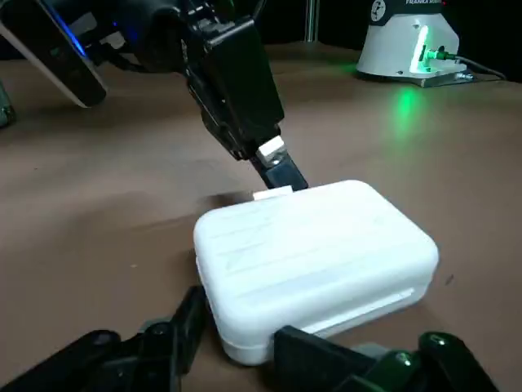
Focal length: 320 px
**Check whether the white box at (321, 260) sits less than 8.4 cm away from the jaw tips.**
yep

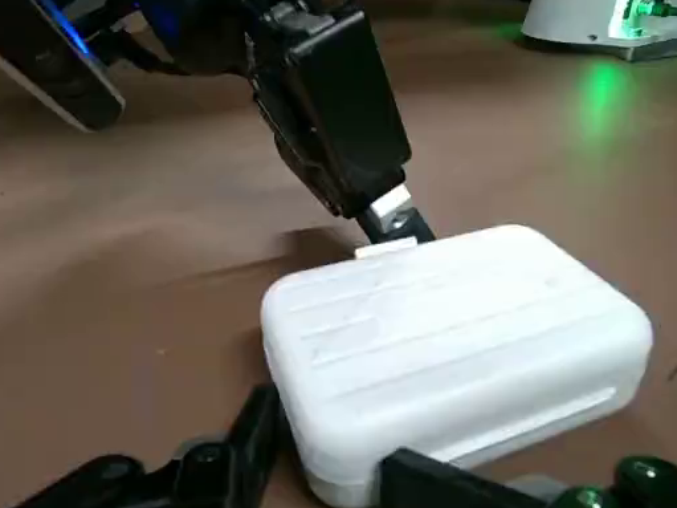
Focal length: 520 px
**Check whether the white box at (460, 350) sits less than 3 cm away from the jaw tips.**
nope

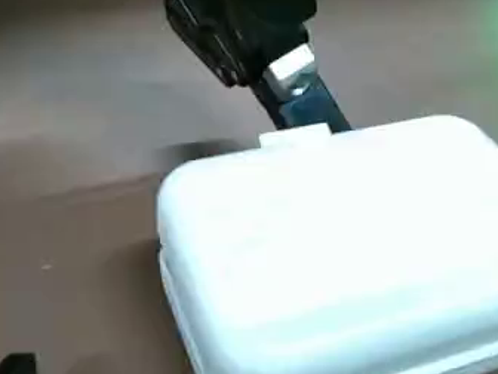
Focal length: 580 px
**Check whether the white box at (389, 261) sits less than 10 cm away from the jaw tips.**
yep

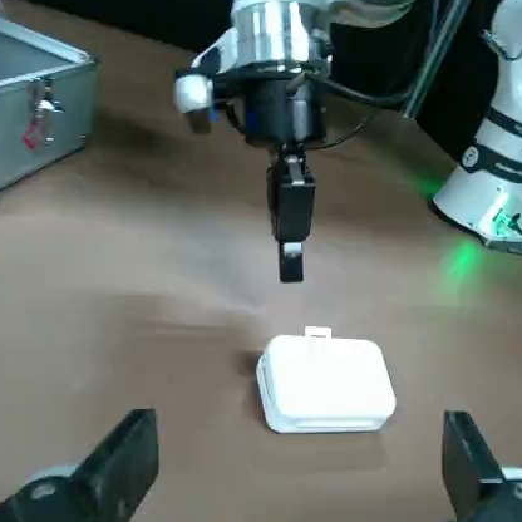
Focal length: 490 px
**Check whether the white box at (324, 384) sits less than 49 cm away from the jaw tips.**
yep

